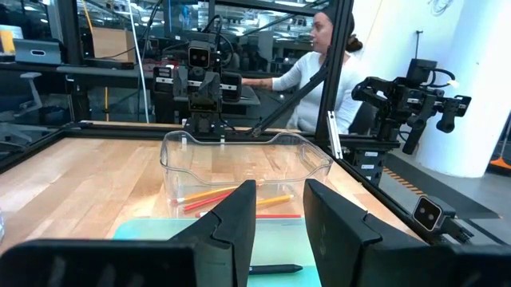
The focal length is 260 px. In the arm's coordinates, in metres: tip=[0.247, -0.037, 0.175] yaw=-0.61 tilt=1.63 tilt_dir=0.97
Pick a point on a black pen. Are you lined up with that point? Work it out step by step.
Black pen: at (283, 268)
Going straight down, the gripper lands: below the picture
Offset right in the picture ≈ 0.037 m
Offset up in the picture ≈ 0.156 m
Picture right, in the arm's axes = (cos(yaw), sin(yaw)) = (cos(-0.61), sin(-0.61)) = (0.820, -0.573)
Picture up, in the arm's axes = (-sin(yaw), cos(yaw)) = (0.573, 0.820)
Move = offset right × picture right + offset up × picture up = 0.037 × (0.820, -0.573) + 0.156 × (0.573, 0.820) = (0.120, 0.107) m
Target = tip + move = (0.247, -0.037) + (0.120, 0.107) = (0.367, 0.070) m
Distance to move = √(0.120² + 0.107²) = 0.161 m
Lined up (within 0.02 m)? 0.161 ≥ 0.02, so no
